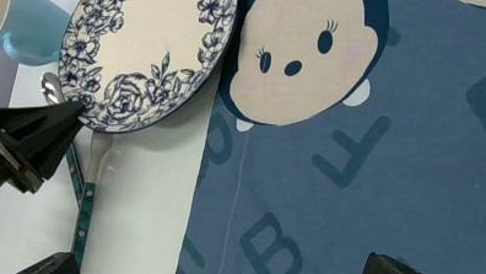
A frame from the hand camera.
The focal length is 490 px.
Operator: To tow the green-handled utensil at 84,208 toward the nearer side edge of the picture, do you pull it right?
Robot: No.
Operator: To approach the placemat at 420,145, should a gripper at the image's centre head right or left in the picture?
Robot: Right.
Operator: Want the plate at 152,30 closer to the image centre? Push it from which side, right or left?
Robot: Left.
